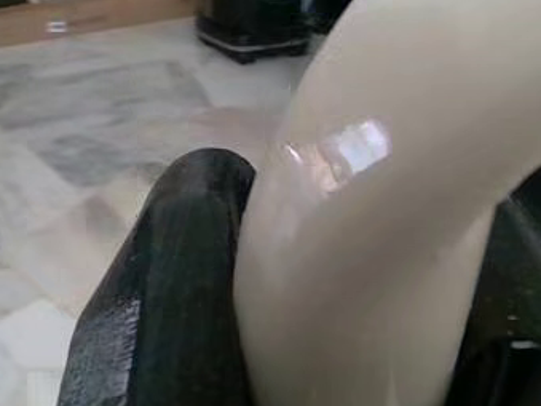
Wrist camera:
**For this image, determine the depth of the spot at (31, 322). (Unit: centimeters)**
~102.5 centimeters

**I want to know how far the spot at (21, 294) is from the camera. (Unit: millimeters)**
~1070 millimeters

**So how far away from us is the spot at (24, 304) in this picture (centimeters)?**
~105.4 centimeters

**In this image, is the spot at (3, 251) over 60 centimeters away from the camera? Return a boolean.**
True

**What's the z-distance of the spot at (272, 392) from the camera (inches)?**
~2.6 inches

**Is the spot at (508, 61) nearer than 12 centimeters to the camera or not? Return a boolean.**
True

